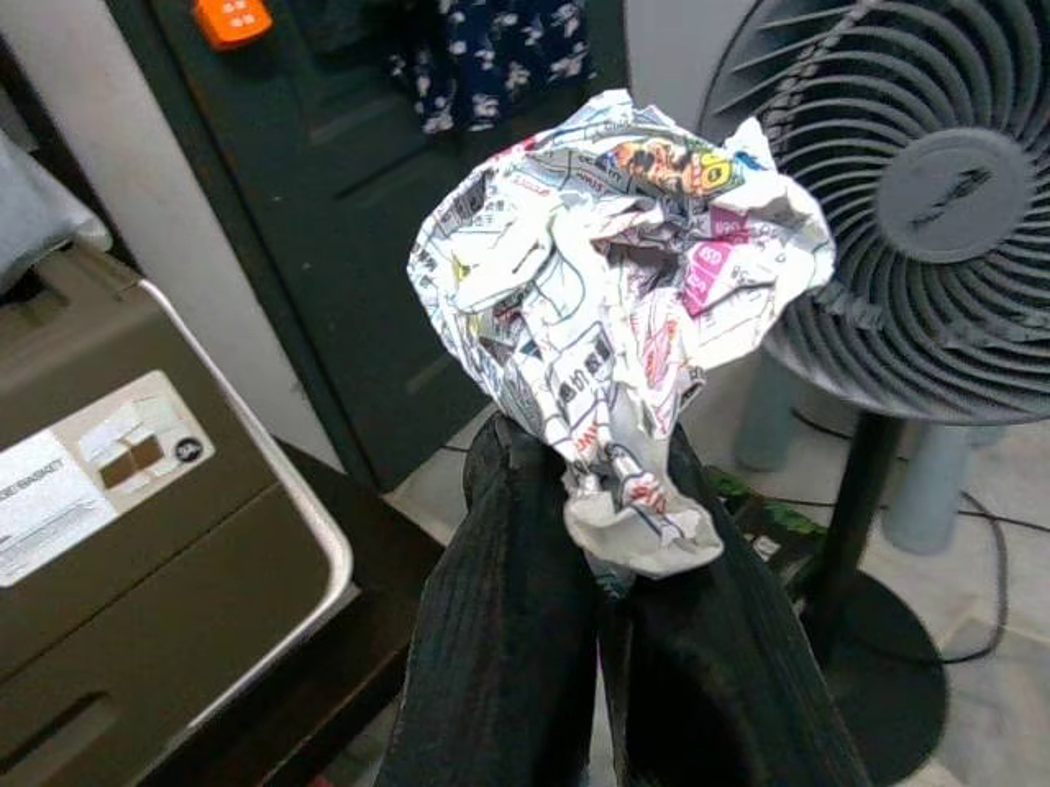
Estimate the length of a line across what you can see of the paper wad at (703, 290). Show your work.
Physical span ≈ 4.3 cm
Endpoints: (512, 417), (821, 214)
Apparent span = √((821 - 512)² + (417 - 214)²) = 370 px
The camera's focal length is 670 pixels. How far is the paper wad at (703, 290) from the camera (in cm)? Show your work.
Distance = focal length · physical span / apparent span = 670 · 4.3 / 370 = 7.8 cm
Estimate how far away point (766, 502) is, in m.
0.79
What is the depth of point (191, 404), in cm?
31.3
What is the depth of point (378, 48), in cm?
85.3
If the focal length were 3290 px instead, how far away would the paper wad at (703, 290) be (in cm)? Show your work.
Distance = focal length · physical span / apparent span = 3290 · 4.3 / 370 = 38.2 cm
